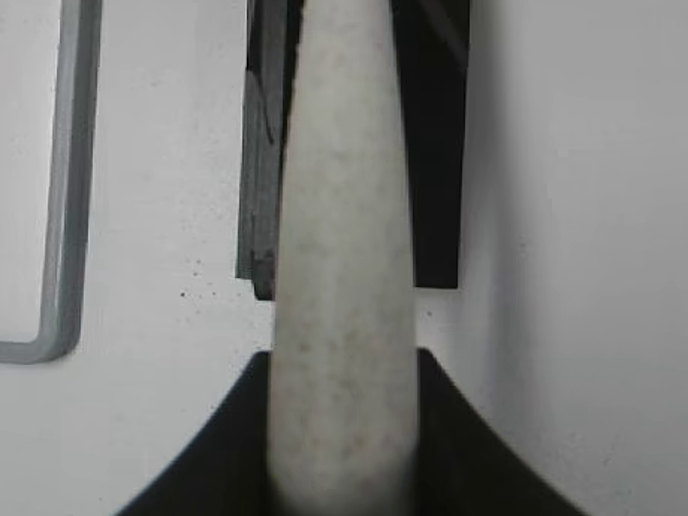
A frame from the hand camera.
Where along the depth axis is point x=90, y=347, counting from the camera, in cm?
26.5 centimeters.

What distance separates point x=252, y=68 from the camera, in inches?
10.2 inches.

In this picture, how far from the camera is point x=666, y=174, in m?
0.252 meters.

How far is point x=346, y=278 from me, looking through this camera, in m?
0.087 meters.

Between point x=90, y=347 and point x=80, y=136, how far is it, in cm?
7.5 centimeters.

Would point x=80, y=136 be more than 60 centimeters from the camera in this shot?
Nope.

